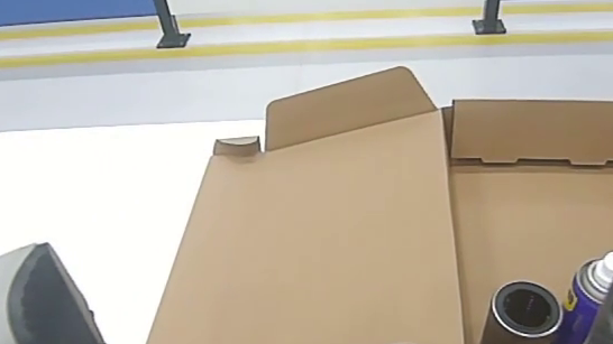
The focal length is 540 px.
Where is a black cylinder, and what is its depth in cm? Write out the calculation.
Pixel: (524, 313)
Endpoints: (486, 319), (550, 337)
Size in the image = √((550 − 486)² + (337 − 319)²) = 66 px
True size ≈ 4.5 cm
Depth = focal length × true size ÷ size in the image = 540 × 4.5 ÷ 66 = 36.8 cm
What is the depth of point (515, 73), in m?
2.16
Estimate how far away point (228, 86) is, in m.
2.23
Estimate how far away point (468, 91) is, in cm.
209.3
